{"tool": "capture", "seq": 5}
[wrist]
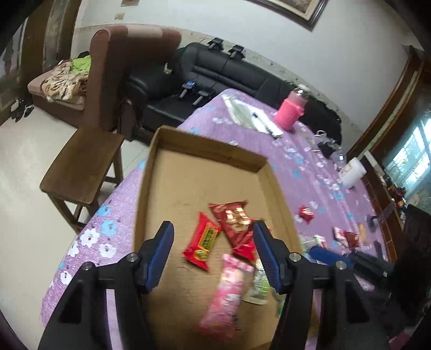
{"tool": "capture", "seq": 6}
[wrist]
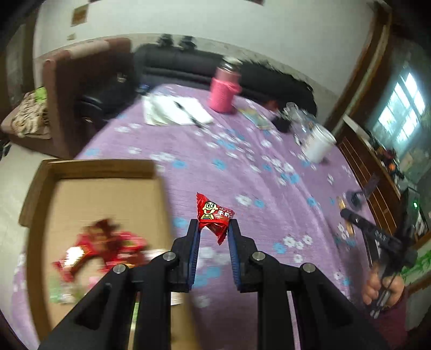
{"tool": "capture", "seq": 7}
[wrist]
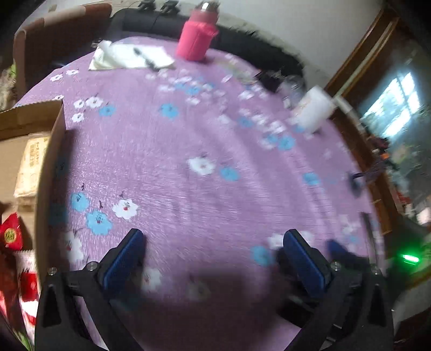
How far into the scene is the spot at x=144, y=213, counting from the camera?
approx. 5 in
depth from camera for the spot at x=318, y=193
approx. 9 in
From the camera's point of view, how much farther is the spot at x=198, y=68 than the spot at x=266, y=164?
approx. 4 in
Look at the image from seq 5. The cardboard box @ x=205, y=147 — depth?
approx. 10 in
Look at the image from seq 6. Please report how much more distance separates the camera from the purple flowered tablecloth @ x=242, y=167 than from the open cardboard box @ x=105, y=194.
approx. 5 in
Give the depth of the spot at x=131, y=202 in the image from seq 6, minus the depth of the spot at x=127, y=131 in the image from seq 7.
3 in
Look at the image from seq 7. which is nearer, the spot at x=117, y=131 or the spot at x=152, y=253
the spot at x=152, y=253
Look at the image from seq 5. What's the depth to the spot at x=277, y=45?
approx. 44 in
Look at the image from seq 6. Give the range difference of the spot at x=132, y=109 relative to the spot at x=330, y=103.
approx. -40 in
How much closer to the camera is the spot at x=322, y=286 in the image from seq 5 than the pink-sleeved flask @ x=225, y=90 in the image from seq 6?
15 in
